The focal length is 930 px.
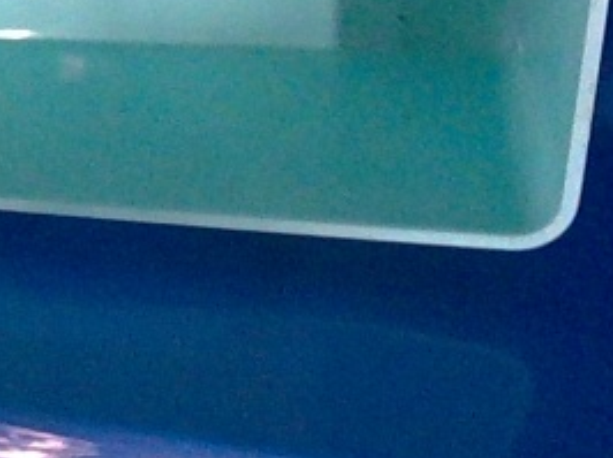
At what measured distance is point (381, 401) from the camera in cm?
22.3

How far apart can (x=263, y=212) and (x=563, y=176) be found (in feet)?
0.247

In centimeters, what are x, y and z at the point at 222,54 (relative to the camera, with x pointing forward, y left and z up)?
(31.6, 3.0, 6.1)

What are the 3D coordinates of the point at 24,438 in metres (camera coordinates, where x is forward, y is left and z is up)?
(0.223, 0.068, -0.051)

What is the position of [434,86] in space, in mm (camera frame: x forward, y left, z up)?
(292, -40, 45)

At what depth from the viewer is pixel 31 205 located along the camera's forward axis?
25.5cm

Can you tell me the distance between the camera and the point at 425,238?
0.237m

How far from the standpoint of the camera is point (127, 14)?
0.321 m

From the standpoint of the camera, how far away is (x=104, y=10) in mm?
322

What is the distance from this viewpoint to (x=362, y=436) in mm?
215

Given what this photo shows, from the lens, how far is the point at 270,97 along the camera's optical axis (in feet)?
0.961

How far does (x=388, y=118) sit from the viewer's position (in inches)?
10.99

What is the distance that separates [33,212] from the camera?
0.924 ft
